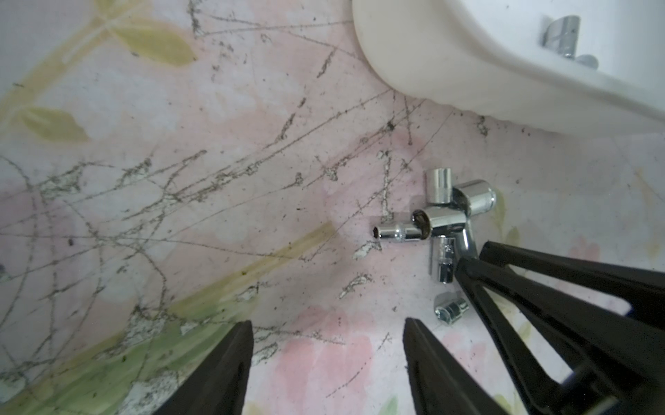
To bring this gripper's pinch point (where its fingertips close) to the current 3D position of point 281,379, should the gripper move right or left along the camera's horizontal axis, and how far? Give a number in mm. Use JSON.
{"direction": "left", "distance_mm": 24}

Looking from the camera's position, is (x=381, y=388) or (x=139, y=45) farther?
(x=381, y=388)

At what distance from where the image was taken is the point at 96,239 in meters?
0.094

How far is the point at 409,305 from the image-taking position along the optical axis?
140 mm

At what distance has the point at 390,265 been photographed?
0.136 m

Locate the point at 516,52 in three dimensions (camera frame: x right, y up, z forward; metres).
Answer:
(0.057, 0.043, 0.071)

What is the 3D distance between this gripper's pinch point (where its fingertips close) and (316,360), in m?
0.040

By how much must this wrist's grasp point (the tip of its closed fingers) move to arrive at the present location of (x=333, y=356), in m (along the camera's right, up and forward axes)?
(0.002, -0.028, 0.031)

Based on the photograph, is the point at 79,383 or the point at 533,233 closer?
the point at 79,383

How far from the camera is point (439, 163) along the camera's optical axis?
144 mm

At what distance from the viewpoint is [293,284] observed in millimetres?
118

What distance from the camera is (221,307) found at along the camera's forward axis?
0.356ft

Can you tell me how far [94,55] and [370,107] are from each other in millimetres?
122

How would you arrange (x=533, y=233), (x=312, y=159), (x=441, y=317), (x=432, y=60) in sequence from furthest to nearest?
(x=533, y=233), (x=441, y=317), (x=312, y=159), (x=432, y=60)

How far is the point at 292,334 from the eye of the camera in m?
0.119

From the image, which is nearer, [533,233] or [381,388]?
[381,388]

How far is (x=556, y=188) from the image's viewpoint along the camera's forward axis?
178mm

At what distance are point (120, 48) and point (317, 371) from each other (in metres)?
0.166

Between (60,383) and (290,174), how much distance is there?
0.120 meters

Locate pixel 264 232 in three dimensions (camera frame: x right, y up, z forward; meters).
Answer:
(-0.031, -0.014, 0.114)

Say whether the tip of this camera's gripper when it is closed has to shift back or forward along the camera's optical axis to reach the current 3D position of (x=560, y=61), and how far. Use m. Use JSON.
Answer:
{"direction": "back", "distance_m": 0.019}

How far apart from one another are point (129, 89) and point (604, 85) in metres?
0.181

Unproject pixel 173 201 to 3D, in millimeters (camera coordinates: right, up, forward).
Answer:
(-68, 0, 102)

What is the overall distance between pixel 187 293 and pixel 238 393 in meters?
0.045

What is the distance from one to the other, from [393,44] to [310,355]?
144 millimetres

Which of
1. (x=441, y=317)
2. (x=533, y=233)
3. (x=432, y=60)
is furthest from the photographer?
(x=533, y=233)

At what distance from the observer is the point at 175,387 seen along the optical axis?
0.340 ft
